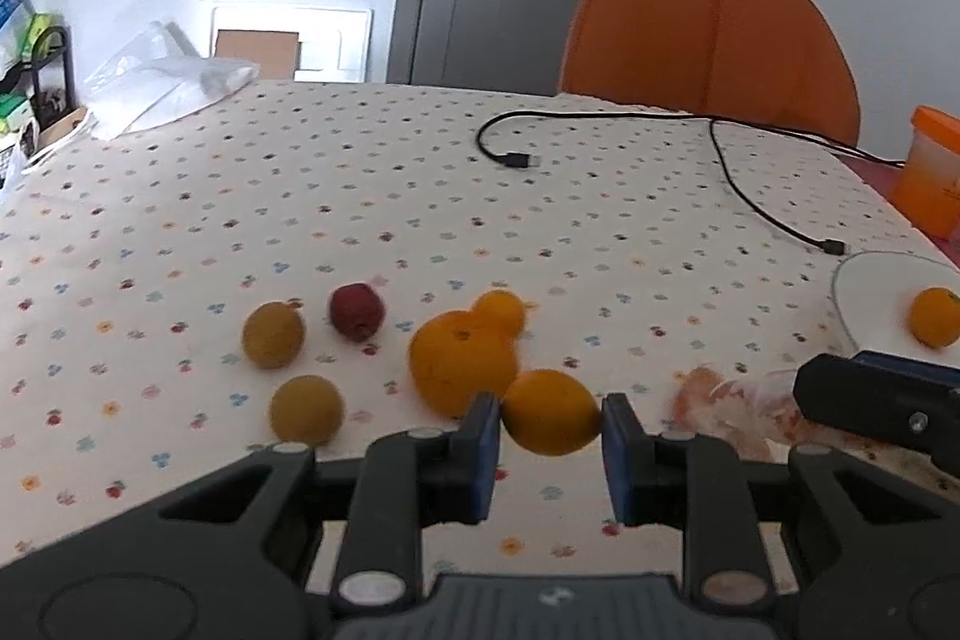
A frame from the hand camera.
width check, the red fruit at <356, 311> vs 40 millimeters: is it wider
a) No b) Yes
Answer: a)
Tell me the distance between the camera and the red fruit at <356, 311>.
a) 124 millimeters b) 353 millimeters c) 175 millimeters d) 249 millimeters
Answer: d)
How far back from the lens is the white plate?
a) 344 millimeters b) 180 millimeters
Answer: a)
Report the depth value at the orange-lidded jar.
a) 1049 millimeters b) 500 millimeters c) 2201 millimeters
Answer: b)
